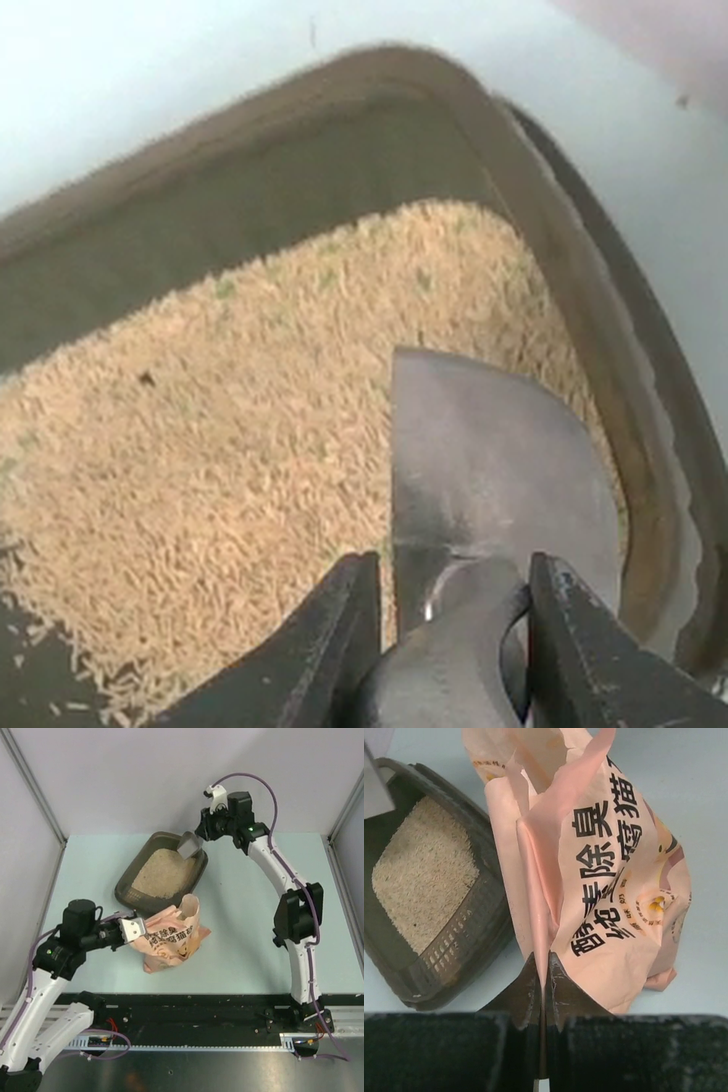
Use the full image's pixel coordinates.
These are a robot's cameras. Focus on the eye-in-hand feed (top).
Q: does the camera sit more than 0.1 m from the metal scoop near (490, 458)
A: yes
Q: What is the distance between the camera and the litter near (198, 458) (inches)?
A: 16.3 in.
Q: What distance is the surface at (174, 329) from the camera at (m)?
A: Estimated at 0.441 m.
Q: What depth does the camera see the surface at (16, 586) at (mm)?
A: I'd estimate 414 mm.
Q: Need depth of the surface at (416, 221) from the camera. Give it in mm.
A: Around 435 mm.
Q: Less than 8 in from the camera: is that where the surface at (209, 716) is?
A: yes
